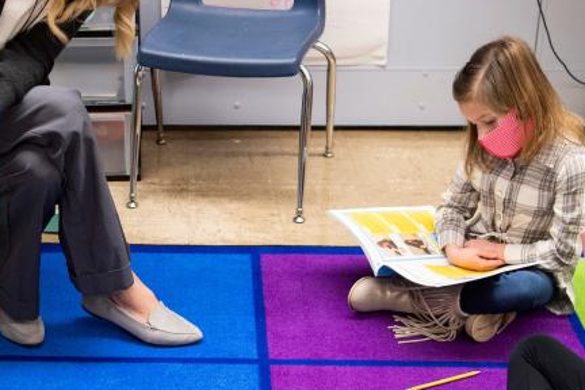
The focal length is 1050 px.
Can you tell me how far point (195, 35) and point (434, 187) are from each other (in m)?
0.82

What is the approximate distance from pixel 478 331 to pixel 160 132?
4.62ft

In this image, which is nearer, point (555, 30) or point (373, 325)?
point (373, 325)

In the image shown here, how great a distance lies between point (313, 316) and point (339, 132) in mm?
1234

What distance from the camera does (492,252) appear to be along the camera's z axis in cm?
229

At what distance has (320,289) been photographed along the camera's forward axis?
2495 millimetres

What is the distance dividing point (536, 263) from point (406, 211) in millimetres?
409

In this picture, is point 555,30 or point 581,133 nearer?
point 581,133

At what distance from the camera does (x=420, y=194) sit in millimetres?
3038

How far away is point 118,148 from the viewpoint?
3.04 metres

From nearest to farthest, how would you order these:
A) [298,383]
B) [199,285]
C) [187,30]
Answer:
1. [298,383]
2. [199,285]
3. [187,30]

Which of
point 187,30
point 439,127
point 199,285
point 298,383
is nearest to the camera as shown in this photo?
point 298,383

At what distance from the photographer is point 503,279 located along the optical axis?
2239 mm

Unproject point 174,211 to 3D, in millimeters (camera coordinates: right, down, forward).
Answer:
(-327, 47, 2869)

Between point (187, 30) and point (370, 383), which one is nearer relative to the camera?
point (370, 383)

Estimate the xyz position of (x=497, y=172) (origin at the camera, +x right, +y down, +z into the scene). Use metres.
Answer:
(0.44, -0.05, 2.32)

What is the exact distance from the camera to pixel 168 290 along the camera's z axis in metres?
2.44

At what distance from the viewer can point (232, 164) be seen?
3202mm

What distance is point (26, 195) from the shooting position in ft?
6.76

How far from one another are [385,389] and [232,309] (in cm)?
44

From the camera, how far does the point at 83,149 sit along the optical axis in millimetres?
2104

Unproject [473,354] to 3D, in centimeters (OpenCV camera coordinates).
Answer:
(38, 34, 226)

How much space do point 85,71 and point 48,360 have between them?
122cm
